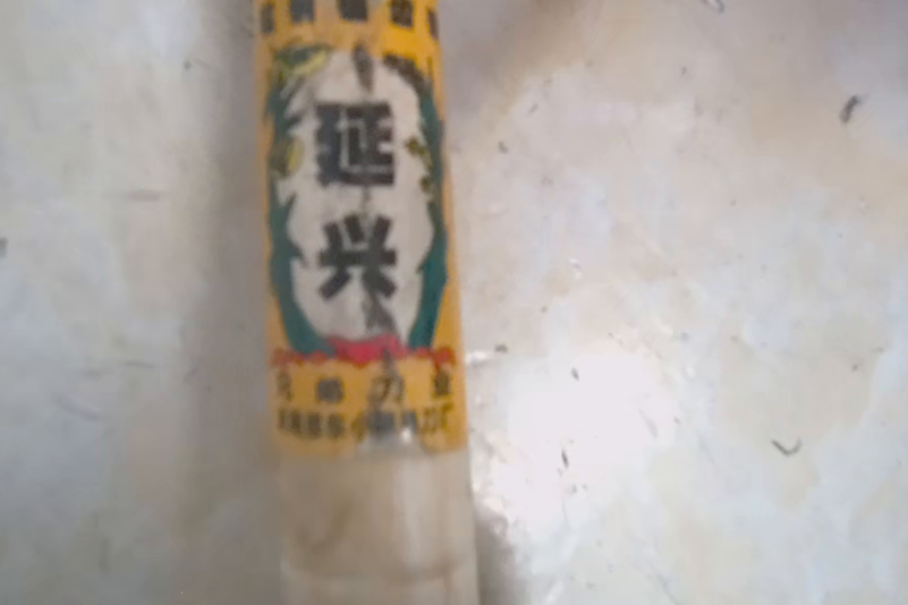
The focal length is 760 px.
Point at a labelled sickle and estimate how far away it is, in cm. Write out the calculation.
Location: (362, 171)
Endpoints: (266, 208), (448, 196)
Size in the image = sqrt((448 - 266)^2 + (208 - 196)^2) = 182 px
Actual size ≈ 2.0 cm
Depth = focal length * actual size / size in the image = 760 * 2.0 / 182 = 8.4 cm
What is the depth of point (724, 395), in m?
0.116
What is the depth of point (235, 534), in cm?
9.5
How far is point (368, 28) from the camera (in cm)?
8.1
